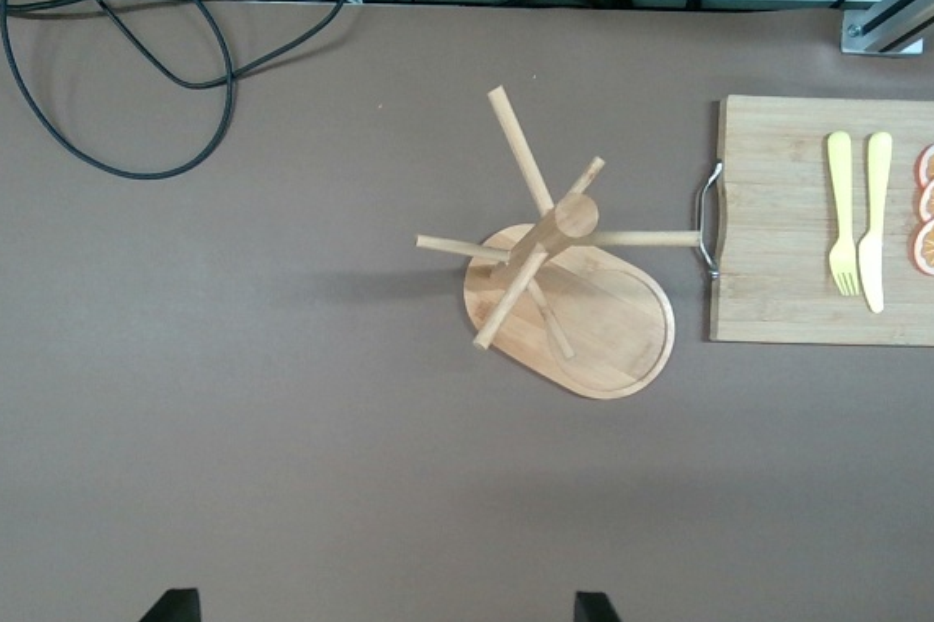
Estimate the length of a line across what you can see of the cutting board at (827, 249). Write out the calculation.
Actual span ≈ 23.6 cm
Opposite edges: (826, 341), (831, 100)
Span in the image = √((831 − 826)² + (341 − 100)²) = 241 px
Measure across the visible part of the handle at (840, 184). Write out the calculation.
Actual span ≈ 10.0 cm
Opposite edges: (840, 131), (840, 235)
Span in the image = 235 − 131 = 104 px
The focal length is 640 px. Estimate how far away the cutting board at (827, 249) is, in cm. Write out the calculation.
Distance = focal length × actual span / span in the image = 640 × 23.6 / 241 = 62.7 cm
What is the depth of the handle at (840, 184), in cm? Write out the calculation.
Distance = focal length × actual span / span in the image = 640 × 10.0 / 104 = 61.5 cm
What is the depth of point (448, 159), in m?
0.624
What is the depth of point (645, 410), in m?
0.643
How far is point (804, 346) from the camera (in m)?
0.643
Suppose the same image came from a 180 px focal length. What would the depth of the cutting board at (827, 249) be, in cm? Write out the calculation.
Distance = focal length × actual span / span in the image = 180 × 23.6 / 241 = 17.6 cm
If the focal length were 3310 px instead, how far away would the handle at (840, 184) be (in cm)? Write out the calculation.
Distance = focal length × actual span / span in the image = 3310 × 10.0 / 104 = 318.3 cm
